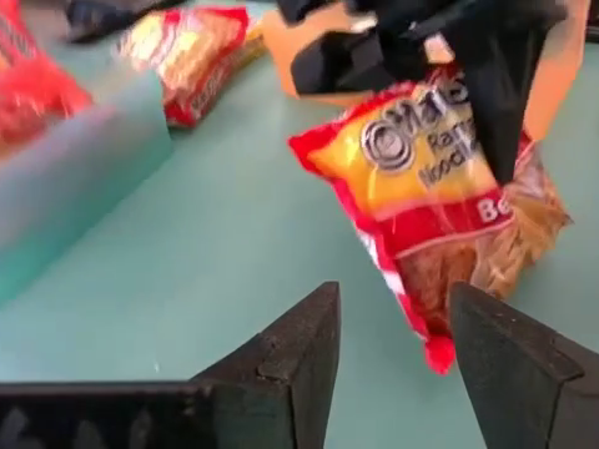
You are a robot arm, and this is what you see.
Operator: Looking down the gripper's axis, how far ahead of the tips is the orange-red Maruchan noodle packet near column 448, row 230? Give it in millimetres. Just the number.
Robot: 47
